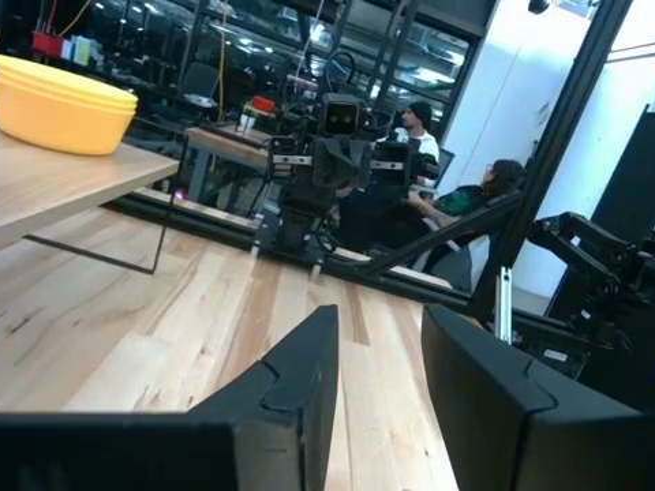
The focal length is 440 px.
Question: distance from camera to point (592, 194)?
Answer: about 358.5 centimetres

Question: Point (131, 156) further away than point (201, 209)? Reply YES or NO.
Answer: NO

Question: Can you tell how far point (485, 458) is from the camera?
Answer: about 7.1 centimetres

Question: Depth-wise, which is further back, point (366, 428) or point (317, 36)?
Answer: point (317, 36)

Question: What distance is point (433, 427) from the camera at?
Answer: about 43.7 centimetres

